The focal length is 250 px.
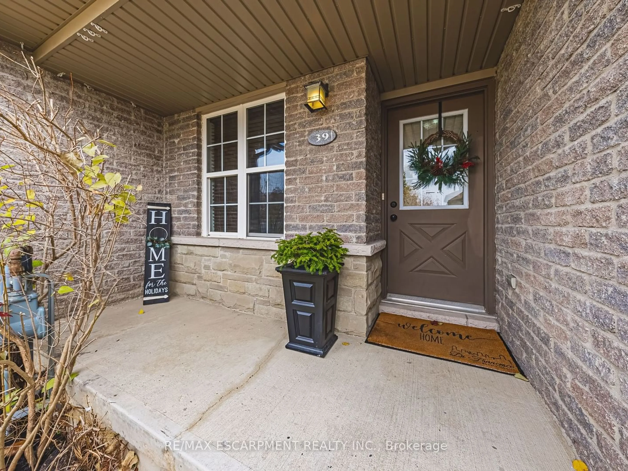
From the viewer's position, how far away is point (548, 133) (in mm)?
1528

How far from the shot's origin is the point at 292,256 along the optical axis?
2094mm

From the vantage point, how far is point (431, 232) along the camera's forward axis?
114 inches

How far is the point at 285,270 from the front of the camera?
6.76ft

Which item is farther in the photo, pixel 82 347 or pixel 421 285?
pixel 421 285

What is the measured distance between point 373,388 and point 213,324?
1.70 m

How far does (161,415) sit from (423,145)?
3.26 metres

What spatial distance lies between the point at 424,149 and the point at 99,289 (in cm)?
315

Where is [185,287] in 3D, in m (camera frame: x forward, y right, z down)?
(3.39, -1.82, 0.74)

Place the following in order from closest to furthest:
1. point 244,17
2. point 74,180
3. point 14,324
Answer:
point 74,180 < point 14,324 < point 244,17

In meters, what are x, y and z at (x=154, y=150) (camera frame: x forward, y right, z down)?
(3.54, -2.37, -1.26)

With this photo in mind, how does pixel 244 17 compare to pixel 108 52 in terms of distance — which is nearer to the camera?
pixel 244 17

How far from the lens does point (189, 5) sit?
1.83 meters

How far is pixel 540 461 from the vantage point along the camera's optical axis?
45.8 inches

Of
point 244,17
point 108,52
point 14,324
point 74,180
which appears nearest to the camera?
point 74,180

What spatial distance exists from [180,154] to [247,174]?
121 cm

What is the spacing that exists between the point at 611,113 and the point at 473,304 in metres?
2.17

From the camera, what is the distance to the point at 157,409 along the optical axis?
1.38 m

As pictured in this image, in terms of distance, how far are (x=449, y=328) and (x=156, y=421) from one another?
8.16 ft

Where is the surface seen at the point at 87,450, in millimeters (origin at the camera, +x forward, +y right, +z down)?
(1366, -1307, 1242)

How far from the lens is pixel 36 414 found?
1520 millimetres

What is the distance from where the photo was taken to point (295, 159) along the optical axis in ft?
8.82

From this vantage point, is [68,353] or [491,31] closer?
[68,353]
